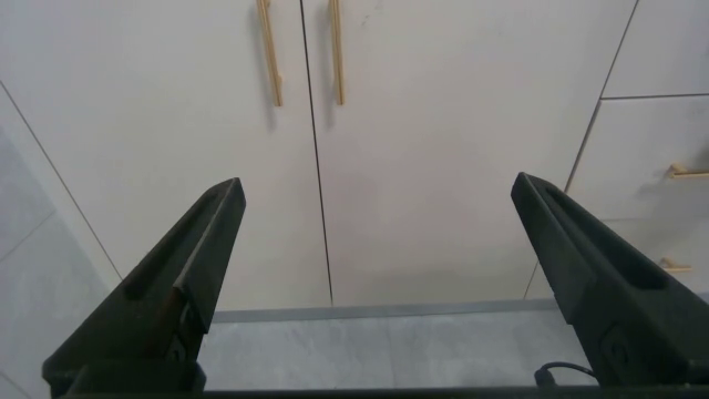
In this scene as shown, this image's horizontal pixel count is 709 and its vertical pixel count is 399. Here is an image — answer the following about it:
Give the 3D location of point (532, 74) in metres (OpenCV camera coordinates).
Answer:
(0.247, -0.174, 0.482)

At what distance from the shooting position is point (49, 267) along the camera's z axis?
584 mm

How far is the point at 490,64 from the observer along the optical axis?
0.47 meters

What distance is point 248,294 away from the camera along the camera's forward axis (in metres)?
0.73

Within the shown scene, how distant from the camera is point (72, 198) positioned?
0.59 meters

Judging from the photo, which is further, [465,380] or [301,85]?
[465,380]

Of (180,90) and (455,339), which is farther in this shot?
(455,339)

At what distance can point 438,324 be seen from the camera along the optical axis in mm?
837

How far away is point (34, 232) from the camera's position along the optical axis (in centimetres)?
56.1

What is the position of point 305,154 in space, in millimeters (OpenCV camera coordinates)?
(-66, -74, 547)

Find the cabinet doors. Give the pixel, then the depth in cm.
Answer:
(444, 165), 56.2 cm

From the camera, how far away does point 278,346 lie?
804 millimetres

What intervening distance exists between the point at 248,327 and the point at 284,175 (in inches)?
17.71

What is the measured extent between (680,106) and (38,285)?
1003mm

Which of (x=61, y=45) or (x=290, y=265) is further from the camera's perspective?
(x=290, y=265)

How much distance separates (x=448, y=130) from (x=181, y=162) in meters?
0.40

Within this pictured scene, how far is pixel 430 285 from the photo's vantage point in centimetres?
72.9

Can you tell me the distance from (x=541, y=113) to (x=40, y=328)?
829mm
